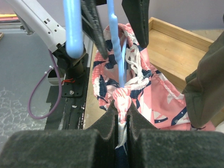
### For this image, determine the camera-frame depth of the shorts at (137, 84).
157 millimetres

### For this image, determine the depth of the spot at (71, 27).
98 millimetres

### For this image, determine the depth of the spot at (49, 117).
474 millimetres

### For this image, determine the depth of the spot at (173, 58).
567 millimetres

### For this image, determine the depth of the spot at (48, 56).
629 millimetres

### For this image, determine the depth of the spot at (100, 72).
175 millimetres

